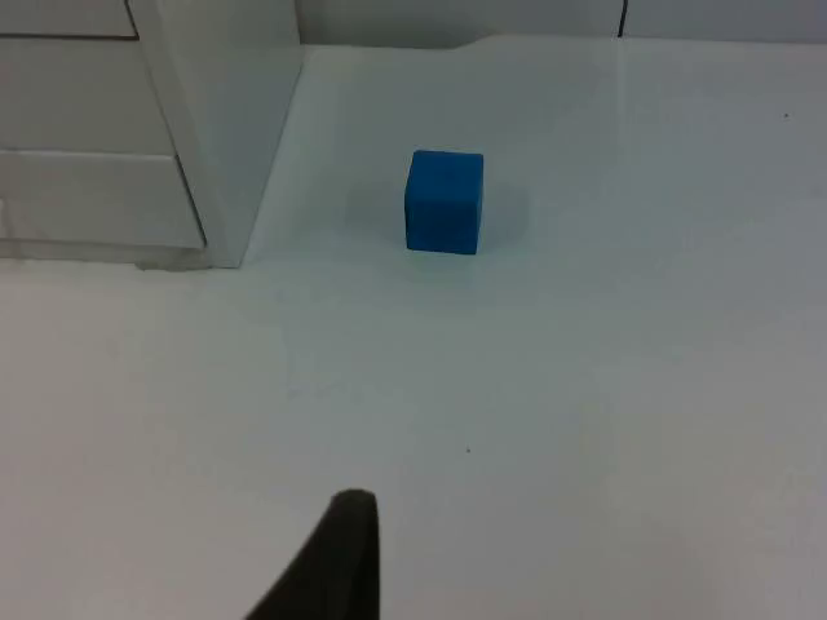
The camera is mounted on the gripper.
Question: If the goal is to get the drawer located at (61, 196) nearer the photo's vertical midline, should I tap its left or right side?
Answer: left

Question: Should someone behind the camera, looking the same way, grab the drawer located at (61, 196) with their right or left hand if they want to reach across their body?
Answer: right

